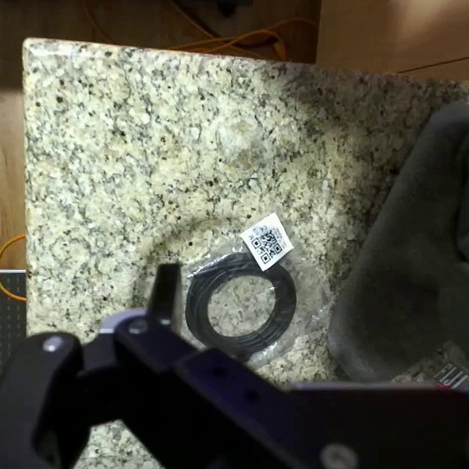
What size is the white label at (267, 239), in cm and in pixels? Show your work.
Actual span ≈ 5.0 cm
Opposite edges: (256, 222), (280, 259)
Span in the image = √((280 - 256)² + (259 - 222)²) = 44 px
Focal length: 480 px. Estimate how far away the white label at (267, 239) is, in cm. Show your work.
Depth = focal length · actual span / span in the image = 480 · 5.0 / 44 = 54.5 cm
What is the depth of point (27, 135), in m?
0.495
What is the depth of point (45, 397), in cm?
9.0
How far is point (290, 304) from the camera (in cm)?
58.6
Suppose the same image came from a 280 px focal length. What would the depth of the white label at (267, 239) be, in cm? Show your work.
Depth = focal length · actual span / span in the image = 280 · 5.0 / 44 = 31.8 cm
